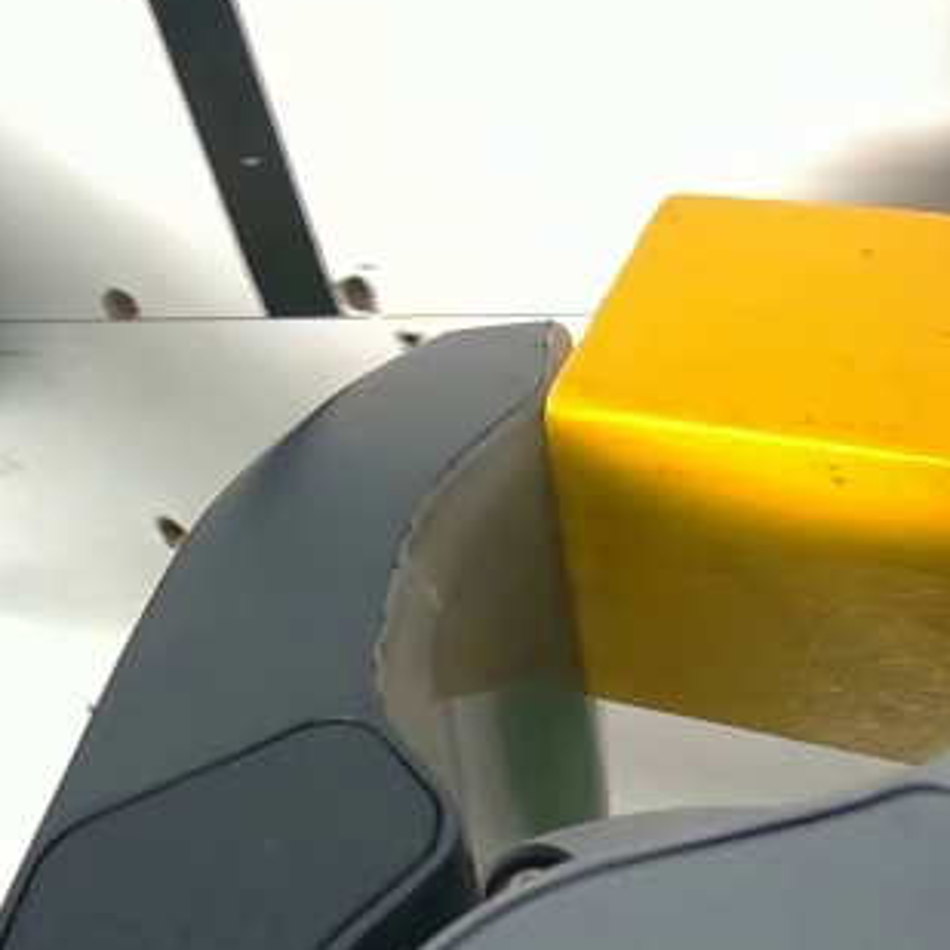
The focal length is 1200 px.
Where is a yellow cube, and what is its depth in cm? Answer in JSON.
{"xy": [800, 475], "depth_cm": 9.7}
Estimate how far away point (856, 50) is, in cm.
18.4
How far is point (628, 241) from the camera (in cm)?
21.7
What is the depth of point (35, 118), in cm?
25.1
